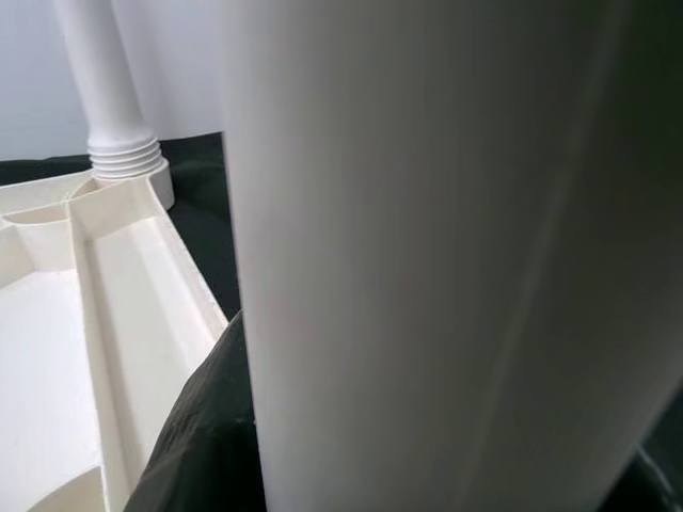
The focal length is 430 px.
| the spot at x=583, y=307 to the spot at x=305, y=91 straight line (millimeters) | 42 |
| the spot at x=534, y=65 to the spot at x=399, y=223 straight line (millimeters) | 21 |
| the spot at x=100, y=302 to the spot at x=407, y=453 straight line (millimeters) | 309 |
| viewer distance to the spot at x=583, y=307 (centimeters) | 5 |
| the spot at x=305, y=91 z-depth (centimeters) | 5 |
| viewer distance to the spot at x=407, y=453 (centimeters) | 6 |
